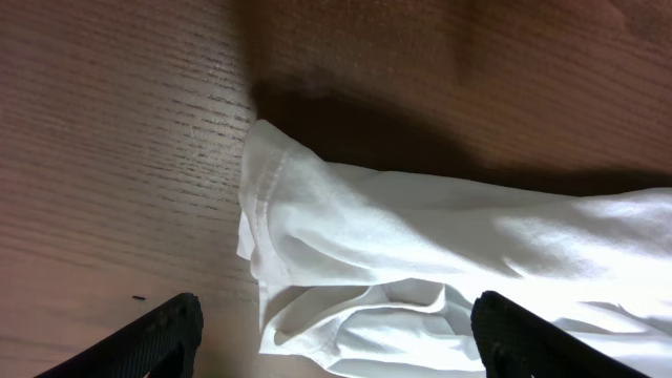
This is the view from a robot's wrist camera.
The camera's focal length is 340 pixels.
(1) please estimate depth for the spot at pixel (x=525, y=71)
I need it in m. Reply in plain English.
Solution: The spot at pixel (x=525, y=71) has a depth from the camera of 0.139 m.
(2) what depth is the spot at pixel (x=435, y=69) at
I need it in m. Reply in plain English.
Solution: Along the camera's viewing axis, the spot at pixel (x=435, y=69) is 0.136 m out.
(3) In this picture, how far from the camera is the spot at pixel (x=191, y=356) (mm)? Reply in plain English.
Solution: In this image, the depth of the spot at pixel (x=191, y=356) is roughly 91 mm.
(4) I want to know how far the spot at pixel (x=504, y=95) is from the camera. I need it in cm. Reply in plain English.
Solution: From the lens, the spot at pixel (x=504, y=95) is about 14.4 cm away.
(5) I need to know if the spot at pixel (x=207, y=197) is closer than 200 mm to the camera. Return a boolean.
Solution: True
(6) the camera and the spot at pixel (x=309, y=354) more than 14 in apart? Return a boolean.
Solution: False
